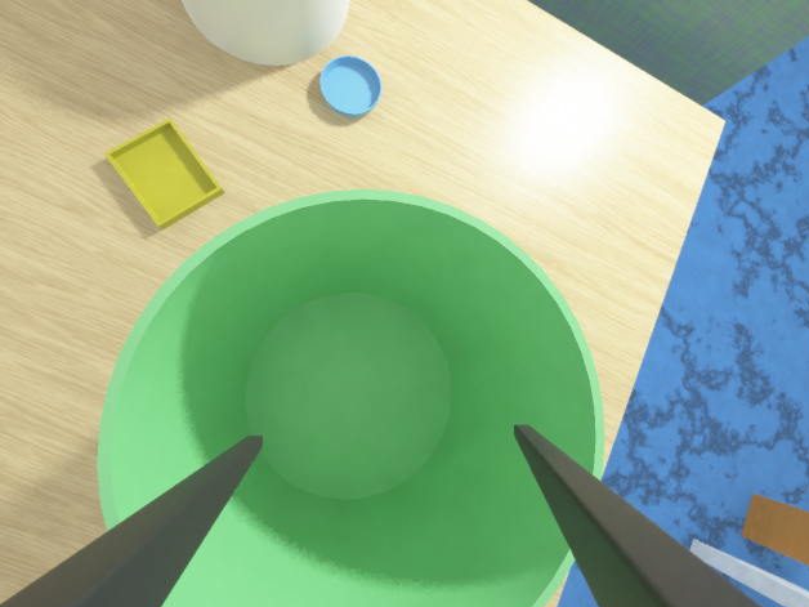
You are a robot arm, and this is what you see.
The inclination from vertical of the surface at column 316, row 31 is 3 degrees.
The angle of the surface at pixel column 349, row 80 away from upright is 90 degrees.
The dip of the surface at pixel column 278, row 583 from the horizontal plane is 86 degrees.
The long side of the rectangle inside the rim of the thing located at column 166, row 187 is 6.7 cm.
